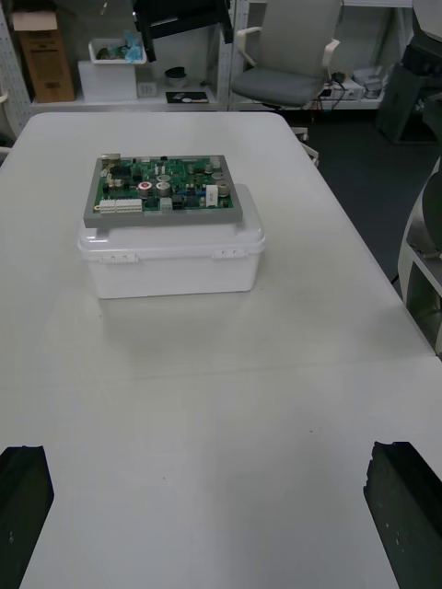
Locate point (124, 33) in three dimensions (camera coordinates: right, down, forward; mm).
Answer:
(-639, -1786, 2452)

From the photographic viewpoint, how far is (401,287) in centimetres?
53.6

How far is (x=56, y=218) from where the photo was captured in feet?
2.224

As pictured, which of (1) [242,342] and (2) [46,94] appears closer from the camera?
(1) [242,342]

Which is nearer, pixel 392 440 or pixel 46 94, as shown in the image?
pixel 392 440

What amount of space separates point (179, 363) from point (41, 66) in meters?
2.604

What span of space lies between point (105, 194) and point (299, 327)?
32.5cm

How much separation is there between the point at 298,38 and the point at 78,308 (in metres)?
2.354

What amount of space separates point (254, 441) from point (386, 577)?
0.542 feet

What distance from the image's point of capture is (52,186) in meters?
0.756

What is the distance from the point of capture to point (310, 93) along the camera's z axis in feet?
6.823

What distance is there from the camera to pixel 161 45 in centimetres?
259.1

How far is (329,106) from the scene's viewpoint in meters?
2.803

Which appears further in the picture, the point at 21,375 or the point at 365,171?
the point at 365,171

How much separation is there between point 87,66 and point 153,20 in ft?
7.568

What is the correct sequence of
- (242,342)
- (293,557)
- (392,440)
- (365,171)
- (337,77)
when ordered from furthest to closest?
1. (337,77)
2. (365,171)
3. (242,342)
4. (392,440)
5. (293,557)

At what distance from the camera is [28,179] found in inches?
30.35

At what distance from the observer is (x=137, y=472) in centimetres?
37.5

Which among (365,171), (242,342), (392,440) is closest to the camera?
(392,440)

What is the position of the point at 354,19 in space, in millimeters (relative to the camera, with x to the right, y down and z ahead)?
(1074, -2162, 2818)

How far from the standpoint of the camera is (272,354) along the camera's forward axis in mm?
488

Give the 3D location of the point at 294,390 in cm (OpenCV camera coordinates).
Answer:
(9.5, 12.2, 45.2)

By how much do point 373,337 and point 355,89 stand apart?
2927mm
